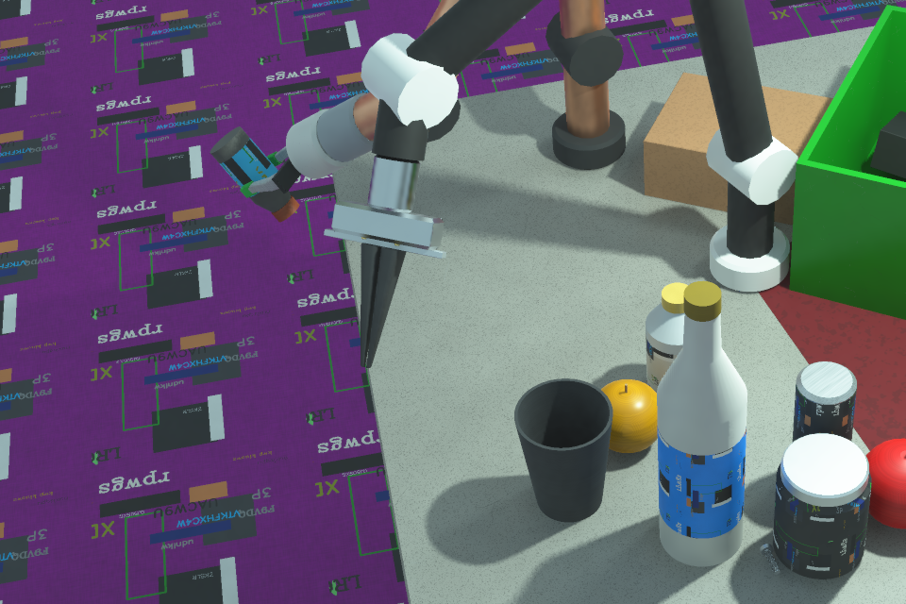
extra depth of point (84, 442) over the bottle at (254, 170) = 3 feet
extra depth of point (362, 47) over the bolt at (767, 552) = 7 feet
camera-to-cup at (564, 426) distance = 5 feet
